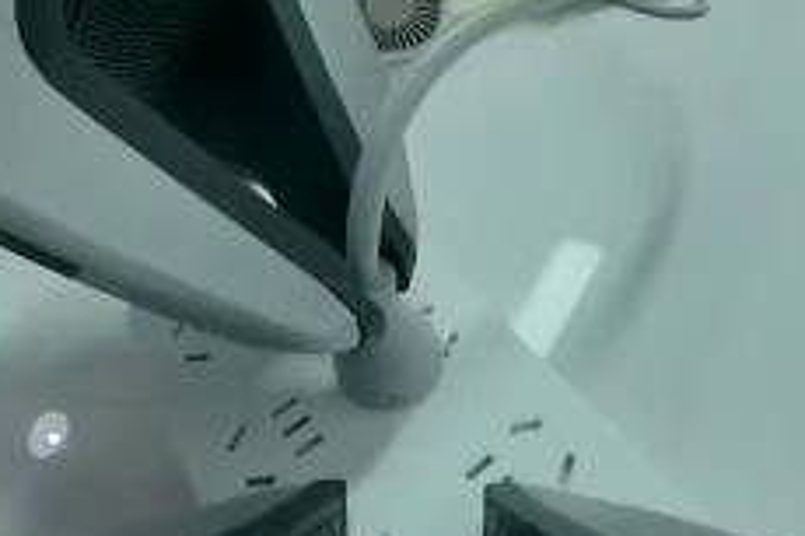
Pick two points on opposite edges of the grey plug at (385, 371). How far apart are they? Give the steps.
Actual size: about 2.7 cm
Edges: (359, 406), (425, 320)
Size in pixels = sqrt((425 - 359)^2 + (406 - 320)^2) = 108 px
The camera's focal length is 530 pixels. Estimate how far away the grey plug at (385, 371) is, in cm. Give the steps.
Distance = focal length * actual size / size in pixels = 530 * 2.7 / 108 = 13.2 cm
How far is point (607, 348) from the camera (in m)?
0.16
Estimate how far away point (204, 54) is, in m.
0.12
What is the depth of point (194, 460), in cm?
12.3
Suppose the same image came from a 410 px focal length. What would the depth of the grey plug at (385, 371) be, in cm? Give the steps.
Distance = focal length * actual size / size in pixels = 410 * 2.7 / 108 = 10.2 cm
